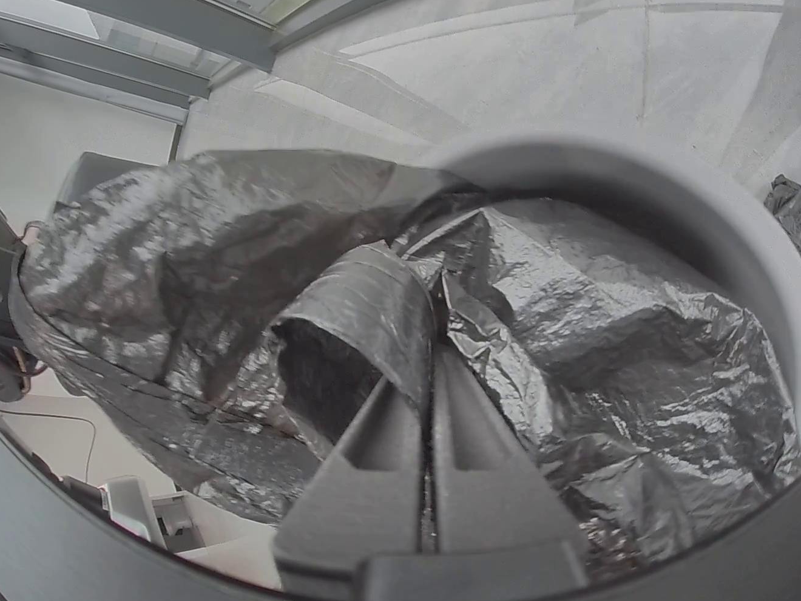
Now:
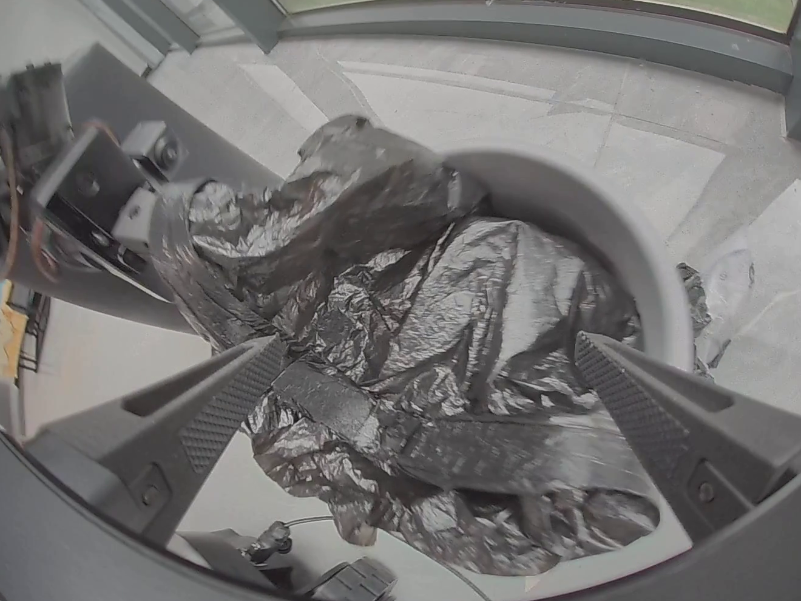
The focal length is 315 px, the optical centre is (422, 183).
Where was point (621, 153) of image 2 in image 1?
[671, 52]
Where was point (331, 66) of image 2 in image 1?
[331, 60]
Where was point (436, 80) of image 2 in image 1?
[437, 35]
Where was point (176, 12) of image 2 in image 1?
[181, 68]
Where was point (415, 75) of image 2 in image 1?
[415, 38]
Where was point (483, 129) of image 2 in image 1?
[504, 72]
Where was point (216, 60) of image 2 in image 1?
[232, 94]
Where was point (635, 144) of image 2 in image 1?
[685, 35]
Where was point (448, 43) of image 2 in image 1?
out of view
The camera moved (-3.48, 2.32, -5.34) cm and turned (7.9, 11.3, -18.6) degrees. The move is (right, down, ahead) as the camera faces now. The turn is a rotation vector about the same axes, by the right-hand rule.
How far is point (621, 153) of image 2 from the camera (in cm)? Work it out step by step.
Same point in image 1: (671, 52)
Lens distortion: too large to triangulate
Depth ≈ 37.2 cm
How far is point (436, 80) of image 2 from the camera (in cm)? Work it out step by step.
Same point in image 1: (437, 35)
Lens distortion: too large to triangulate
Depth ≈ 58.0 cm
